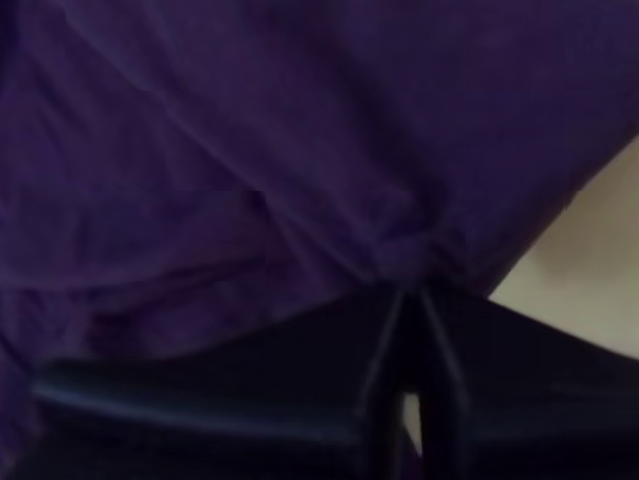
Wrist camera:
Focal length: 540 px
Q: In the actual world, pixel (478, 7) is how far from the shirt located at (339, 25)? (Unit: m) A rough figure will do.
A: 0.04 metres.
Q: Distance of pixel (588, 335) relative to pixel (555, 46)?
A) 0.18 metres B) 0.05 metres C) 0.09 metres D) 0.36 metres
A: C)
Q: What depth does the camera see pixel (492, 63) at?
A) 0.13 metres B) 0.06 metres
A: A)
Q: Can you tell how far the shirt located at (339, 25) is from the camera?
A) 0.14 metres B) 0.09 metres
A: A)
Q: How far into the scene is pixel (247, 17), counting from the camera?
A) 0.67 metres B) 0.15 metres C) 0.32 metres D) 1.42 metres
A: B)
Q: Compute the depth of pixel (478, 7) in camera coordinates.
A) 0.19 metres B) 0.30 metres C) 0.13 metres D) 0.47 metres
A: C)
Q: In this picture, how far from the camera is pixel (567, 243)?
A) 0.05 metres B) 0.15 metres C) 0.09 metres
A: B)
